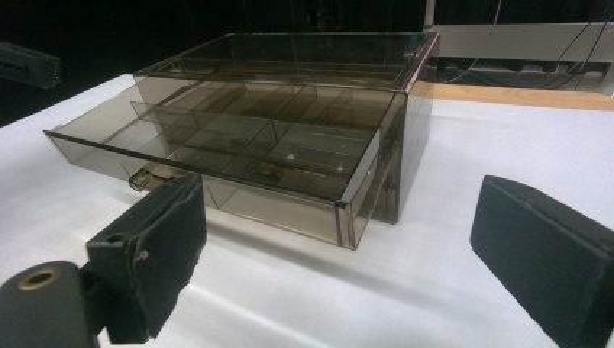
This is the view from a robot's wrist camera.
<question>Estimate depth: the spot at pixel column 571, row 196. In mm, please. A rough figure will do.</question>
<answer>235mm</answer>
<question>Can you see the open drawer? Reply YES or NO.</question>
<answer>YES</answer>
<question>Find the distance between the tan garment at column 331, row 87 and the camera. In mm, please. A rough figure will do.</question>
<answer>not in view</answer>
